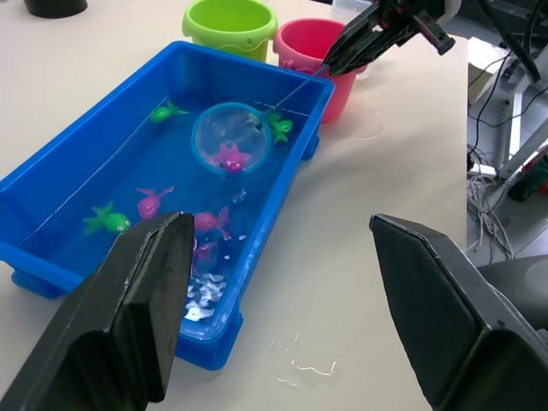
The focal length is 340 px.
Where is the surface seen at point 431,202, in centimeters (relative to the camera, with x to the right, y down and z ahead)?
(17.7, -0.2, 37.7)

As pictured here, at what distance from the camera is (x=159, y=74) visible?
0.370m

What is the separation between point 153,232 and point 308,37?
1.453 ft

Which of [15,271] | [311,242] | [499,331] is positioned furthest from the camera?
[311,242]

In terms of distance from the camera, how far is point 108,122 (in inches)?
12.29

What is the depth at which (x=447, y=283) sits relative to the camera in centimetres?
6.3

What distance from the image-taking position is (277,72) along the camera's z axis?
1.208ft

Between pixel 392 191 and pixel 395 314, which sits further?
pixel 392 191

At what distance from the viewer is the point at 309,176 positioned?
37.9 centimetres

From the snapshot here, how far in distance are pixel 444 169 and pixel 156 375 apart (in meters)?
0.431

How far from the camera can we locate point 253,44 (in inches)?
15.76

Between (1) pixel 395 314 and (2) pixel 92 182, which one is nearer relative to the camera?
(1) pixel 395 314

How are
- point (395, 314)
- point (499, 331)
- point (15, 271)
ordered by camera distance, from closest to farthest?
1. point (499, 331)
2. point (395, 314)
3. point (15, 271)

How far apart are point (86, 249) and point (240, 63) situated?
25.0 cm

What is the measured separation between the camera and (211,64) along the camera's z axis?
1.280 ft

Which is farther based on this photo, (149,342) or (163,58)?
(163,58)

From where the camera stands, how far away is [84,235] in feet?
0.926

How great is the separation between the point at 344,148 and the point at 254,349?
264 mm

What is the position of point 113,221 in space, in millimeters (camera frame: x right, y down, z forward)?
(-135, 15, 284)

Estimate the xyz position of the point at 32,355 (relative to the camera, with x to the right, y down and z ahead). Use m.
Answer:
(-0.038, 0.024, 0.053)

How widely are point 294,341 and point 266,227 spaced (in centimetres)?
9.6

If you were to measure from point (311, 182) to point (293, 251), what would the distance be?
9.6 centimetres

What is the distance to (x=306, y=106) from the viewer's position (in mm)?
379
